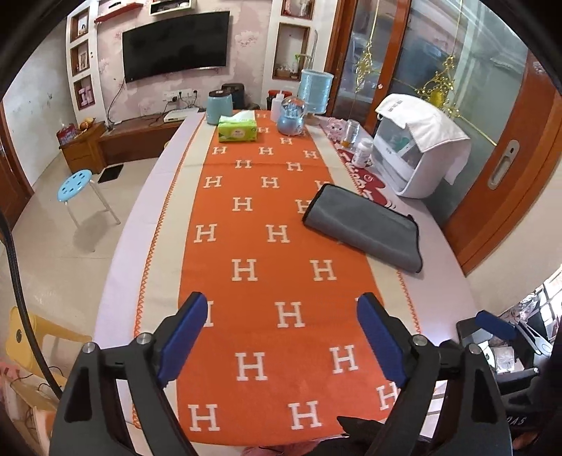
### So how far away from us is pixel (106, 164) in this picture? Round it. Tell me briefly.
Looks like 172 cm.

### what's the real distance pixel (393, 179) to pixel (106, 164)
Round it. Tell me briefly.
Just about 262 cm.

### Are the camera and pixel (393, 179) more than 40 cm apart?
Yep.

